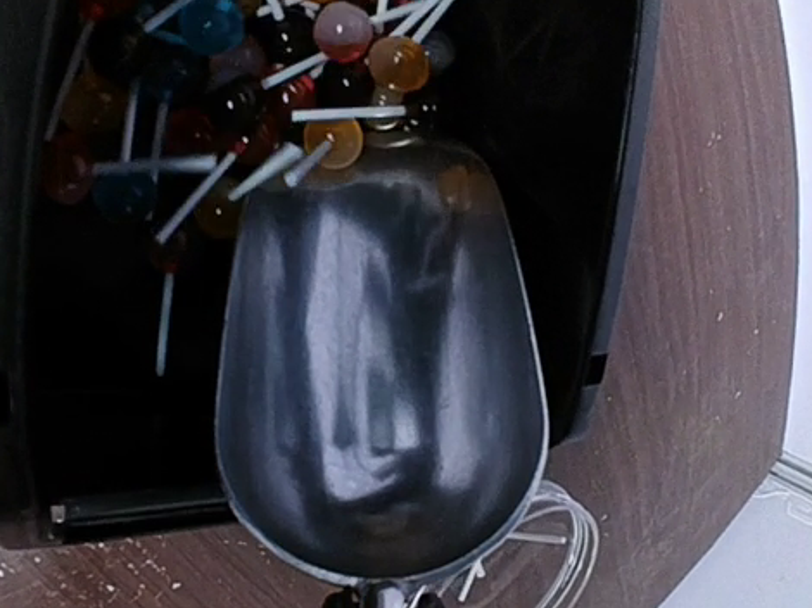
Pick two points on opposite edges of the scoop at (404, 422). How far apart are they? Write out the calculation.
True size ~ 5.9 cm
Endpoints: (218, 460), (543, 395)
Apparent size = sqrt((543 - 218)**2 + (460 - 395)**2) = 331 px
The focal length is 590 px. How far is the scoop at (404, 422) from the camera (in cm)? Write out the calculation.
Depth = focal length * true size / apparent size = 590 * 5.9 / 331 = 10.5 cm
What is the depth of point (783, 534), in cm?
57.3
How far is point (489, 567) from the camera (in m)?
0.327
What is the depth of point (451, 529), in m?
0.094
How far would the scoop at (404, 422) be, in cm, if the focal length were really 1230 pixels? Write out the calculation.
Depth = focal length * true size / apparent size = 1230 * 5.9 / 331 = 21.9 cm
